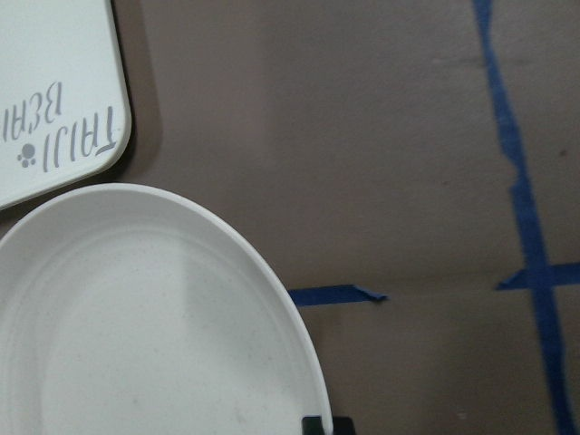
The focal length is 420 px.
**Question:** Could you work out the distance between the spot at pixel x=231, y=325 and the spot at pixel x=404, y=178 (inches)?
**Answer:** 4.7in

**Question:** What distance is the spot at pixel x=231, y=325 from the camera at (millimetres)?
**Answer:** 187mm

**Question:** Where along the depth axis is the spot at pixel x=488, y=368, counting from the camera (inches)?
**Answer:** 8.1in

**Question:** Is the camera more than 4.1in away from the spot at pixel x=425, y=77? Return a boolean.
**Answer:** true

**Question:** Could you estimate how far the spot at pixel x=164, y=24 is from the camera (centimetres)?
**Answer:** 28.7cm

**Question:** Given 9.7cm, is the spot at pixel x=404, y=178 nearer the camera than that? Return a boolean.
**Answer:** false

